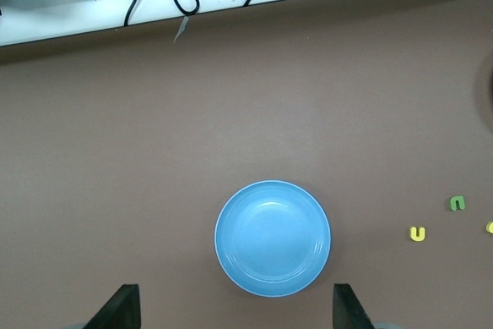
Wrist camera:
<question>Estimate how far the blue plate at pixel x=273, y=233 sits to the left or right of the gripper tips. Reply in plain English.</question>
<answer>From here, 1.4 inches right.</answer>
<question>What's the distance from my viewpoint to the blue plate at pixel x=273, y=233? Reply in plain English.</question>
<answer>About 22.7 inches from the camera.</answer>
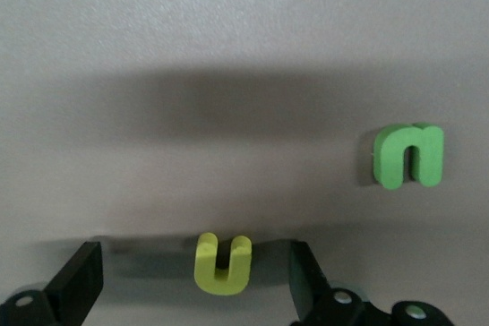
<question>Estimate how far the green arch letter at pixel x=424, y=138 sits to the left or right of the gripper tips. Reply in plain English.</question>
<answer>From here, 3.5 inches right.</answer>
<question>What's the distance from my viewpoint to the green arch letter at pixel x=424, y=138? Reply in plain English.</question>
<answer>About 5.1 inches from the camera.</answer>
